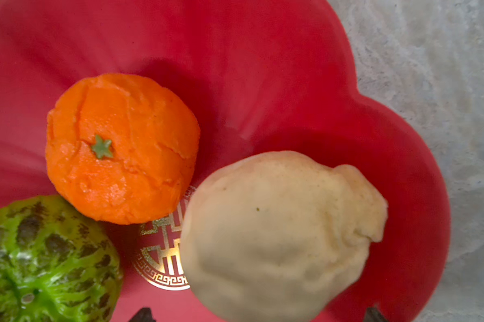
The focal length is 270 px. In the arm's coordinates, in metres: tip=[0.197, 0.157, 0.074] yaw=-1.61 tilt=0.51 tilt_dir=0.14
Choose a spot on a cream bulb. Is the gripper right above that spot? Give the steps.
Cream bulb: at (277, 239)
Where the gripper would land: (263, 304)
Error right in the picture ≈ 0.005 m
Error up in the picture ≈ 0.023 m
Picture right, in the arm's axes = (cos(yaw), sin(yaw)) = (cos(-1.61), sin(-1.61)) = (-0.039, -0.999)
Picture up, in the arm's axes = (-sin(yaw), cos(yaw)) = (0.999, -0.039)
Move = error right * picture right + error up * picture up = 0.005 * (-0.039, -0.999) + 0.023 * (0.999, -0.039) = (0.023, -0.006) m
Goal = tip + move = (0.197, 0.157) + (0.023, -0.006) = (0.220, 0.151) m
Length of the move = sqrt(0.023^2 + (-0.006)^2) = 0.024 m
Lined up (within 0.02 m)? 0.024 >= 0.02, so no
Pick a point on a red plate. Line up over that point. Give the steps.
Red plate: at (259, 11)
Where the gripper would land: (263, 304)
Error right in the picture ≈ -0.003 m
Error up in the picture ≈ 0.112 m
Picture right, in the arm's axes = (cos(yaw), sin(yaw)) = (cos(-1.61), sin(-1.61)) = (-0.039, -0.999)
Picture up, in the arm's axes = (-sin(yaw), cos(yaw)) = (0.999, -0.039)
Move = error right * picture right + error up * picture up = -0.003 * (-0.039, -0.999) + 0.112 * (0.999, -0.039) = (0.112, -0.001) m
Goal = tip + move = (0.197, 0.157) + (0.112, -0.001) = (0.309, 0.156) m
Length of the move = sqrt(0.112^2 + (-0.001)^2) = 0.112 m
Lined up already (within 0.02 m)? 0.112 >= 0.02, so no
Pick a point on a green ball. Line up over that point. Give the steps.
Green ball: at (15, 293)
Where the gripper would land: (263, 304)
Error right in the picture ≈ -0.098 m
Error up in the picture ≈ 0.001 m
Picture right, in the arm's axes = (cos(yaw), sin(yaw)) = (cos(-1.61), sin(-1.61)) = (-0.039, -0.999)
Picture up, in the arm's axes = (-sin(yaw), cos(yaw)) = (0.999, -0.039)
Move = error right * picture right + error up * picture up = -0.098 * (-0.039, -0.999) + 0.001 * (0.999, -0.039) = (0.005, 0.098) m
Goal = tip + move = (0.197, 0.157) + (0.005, 0.098) = (0.202, 0.255) m
Length of the move = sqrt(0.005^2 + 0.098^2) = 0.098 m
Lined up already (within 0.02 m)? 0.098 >= 0.02, so no
